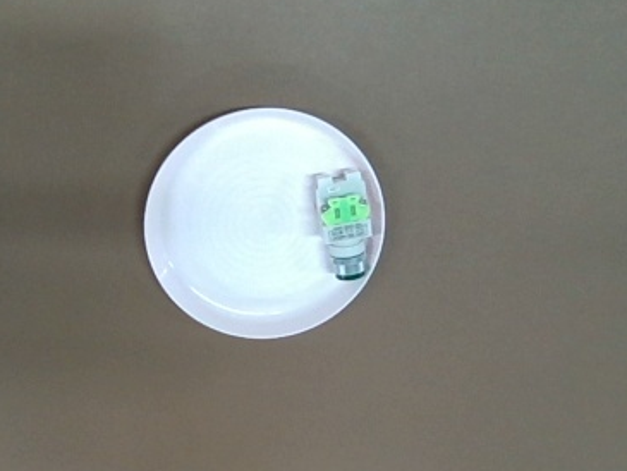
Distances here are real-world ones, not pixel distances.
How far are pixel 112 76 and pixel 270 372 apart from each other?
0.27m

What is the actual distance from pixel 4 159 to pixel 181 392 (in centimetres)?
24.1

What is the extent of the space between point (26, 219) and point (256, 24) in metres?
0.23

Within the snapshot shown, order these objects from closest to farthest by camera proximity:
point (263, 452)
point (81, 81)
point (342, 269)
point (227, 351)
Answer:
point (81, 81)
point (342, 269)
point (227, 351)
point (263, 452)

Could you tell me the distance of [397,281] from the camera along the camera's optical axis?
558 mm

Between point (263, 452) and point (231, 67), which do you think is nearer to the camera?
point (231, 67)

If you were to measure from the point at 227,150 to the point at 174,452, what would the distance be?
0.28 m

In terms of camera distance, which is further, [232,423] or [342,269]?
[232,423]

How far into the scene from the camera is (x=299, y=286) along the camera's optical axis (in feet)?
1.78

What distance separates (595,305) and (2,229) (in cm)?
49.4

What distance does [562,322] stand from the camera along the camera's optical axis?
591mm

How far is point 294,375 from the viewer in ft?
1.88

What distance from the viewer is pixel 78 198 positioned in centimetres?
49.9

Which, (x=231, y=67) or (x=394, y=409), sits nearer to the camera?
(x=231, y=67)

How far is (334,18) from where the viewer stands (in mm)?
487

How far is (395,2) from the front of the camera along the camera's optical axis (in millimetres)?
491

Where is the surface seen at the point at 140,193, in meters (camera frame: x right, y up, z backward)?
(-0.134, 0.032, -0.505)

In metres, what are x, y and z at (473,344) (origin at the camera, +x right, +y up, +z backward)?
(0.136, -0.095, -0.586)

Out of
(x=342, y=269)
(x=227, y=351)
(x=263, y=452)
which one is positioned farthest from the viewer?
(x=263, y=452)

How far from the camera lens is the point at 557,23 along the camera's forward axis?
512 mm

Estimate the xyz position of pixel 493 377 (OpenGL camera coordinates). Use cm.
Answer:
(15.7, -12.6, -60.0)

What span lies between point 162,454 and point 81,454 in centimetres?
7.3

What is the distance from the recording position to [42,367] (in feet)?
1.76
